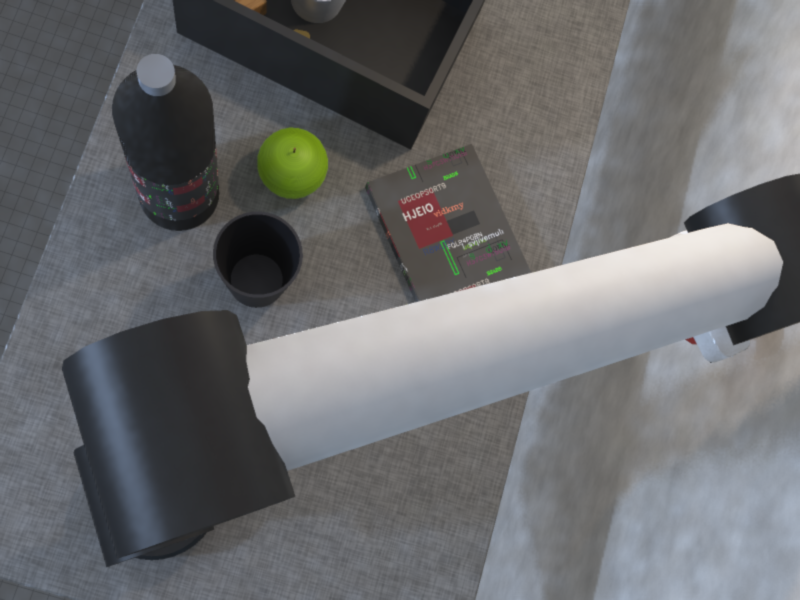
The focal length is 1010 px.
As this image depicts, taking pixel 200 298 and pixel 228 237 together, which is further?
pixel 200 298

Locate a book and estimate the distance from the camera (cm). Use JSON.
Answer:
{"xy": [446, 225], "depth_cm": 114.2}

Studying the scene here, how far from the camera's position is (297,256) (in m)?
1.025

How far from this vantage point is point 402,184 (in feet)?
3.754

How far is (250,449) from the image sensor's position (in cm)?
51.2

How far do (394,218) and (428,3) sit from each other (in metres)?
0.279

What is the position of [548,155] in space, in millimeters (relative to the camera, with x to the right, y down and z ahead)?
(176, -171, 1198)

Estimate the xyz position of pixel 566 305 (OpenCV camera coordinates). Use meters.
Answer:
(0.105, 0.003, 0.639)

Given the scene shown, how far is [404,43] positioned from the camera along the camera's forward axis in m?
1.198

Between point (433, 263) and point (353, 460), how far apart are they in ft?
0.768

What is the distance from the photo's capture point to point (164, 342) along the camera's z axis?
0.505 metres

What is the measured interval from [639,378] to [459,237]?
311 millimetres

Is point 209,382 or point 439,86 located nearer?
point 209,382

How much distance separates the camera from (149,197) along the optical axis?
1016 millimetres

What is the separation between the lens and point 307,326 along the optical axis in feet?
3.644

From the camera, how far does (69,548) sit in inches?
40.35

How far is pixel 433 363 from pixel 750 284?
0.902 ft

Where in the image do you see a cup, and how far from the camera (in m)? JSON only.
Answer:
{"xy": [257, 257], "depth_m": 1.115}

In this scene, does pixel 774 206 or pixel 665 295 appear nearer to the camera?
pixel 665 295
